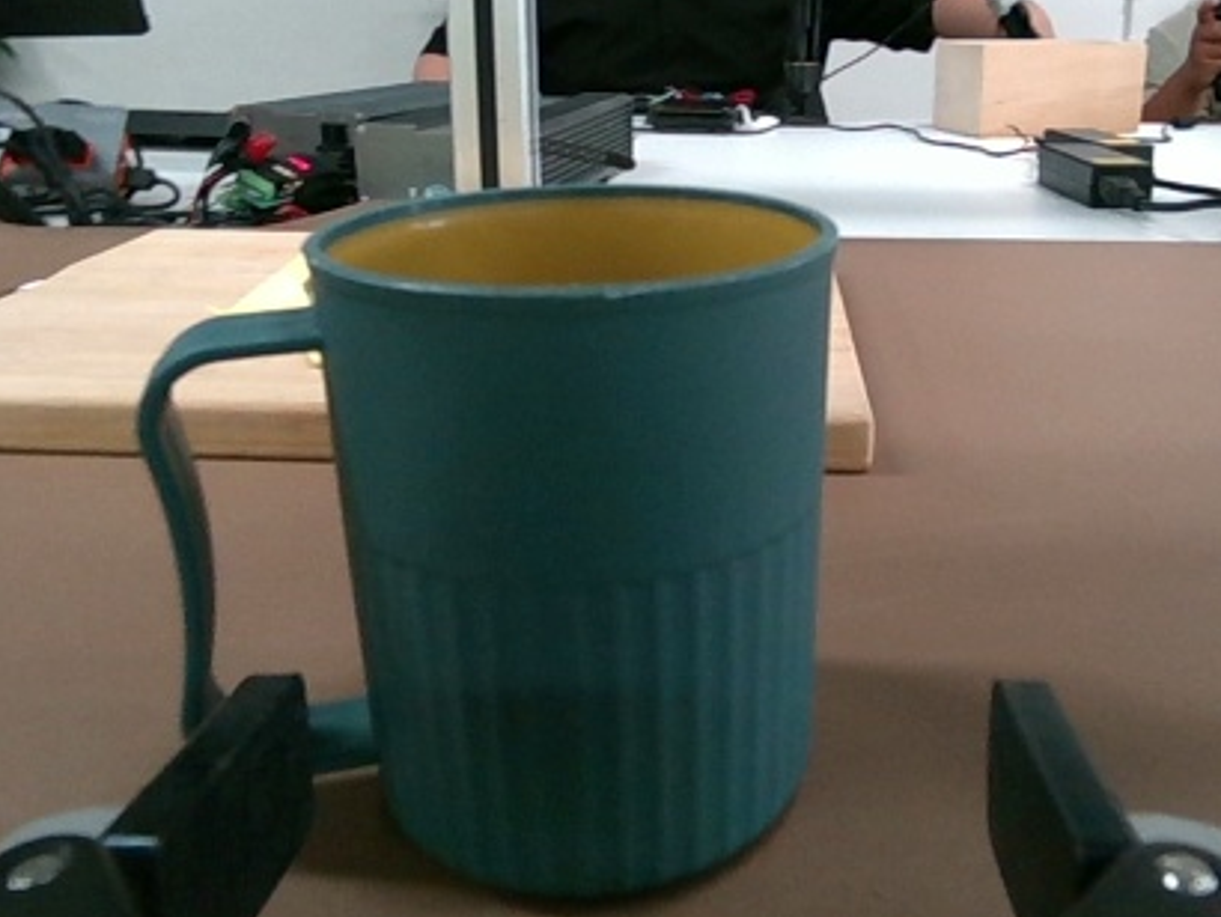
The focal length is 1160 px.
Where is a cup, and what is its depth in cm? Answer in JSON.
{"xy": [579, 531], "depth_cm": 15.5}
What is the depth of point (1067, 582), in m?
0.27
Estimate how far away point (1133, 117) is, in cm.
122.2
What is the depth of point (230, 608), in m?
0.26
